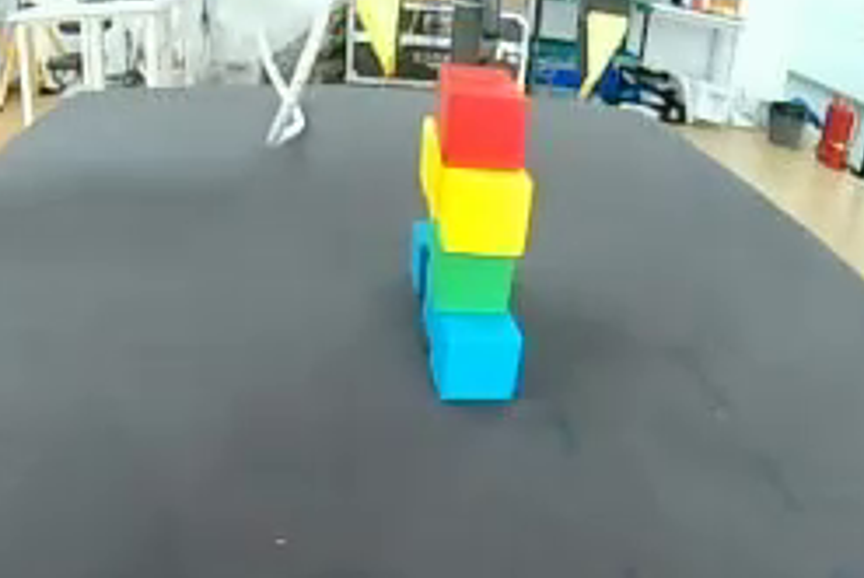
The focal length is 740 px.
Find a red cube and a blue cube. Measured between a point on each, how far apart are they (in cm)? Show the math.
Red cube: at (487, 113), depth ≈ 26.3 cm
Blue cube: at (470, 341), depth ≈ 28.6 cm
Difference across the image ≈ 8.5 cm
Depth difference = 28.6 - 26.3 = 2.3 cm
Distance = √(difference across the image² + depth difference²) = √(8.5² + 2.3²) = 8.8 cm
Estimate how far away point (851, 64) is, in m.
3.727
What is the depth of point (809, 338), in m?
0.366
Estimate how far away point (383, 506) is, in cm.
24.7
